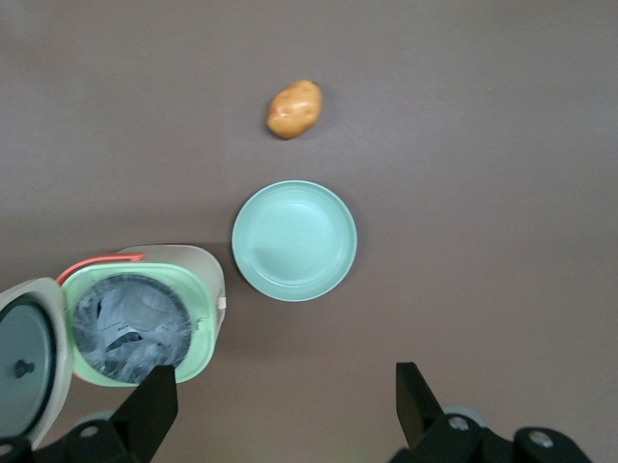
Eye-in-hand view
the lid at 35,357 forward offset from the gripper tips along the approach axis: 231mm.
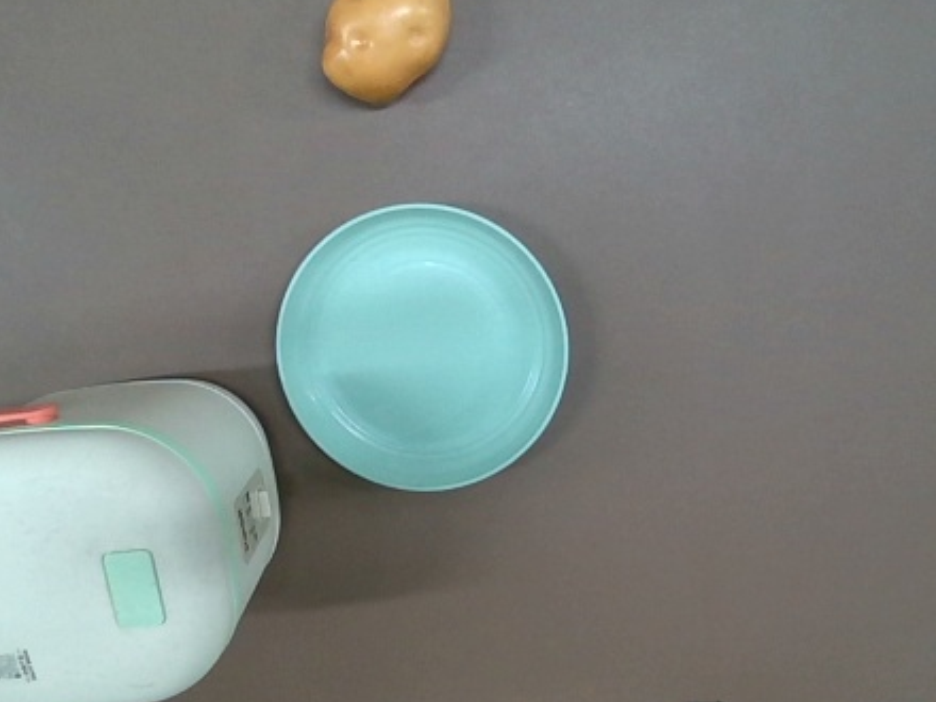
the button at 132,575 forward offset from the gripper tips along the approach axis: 265mm.
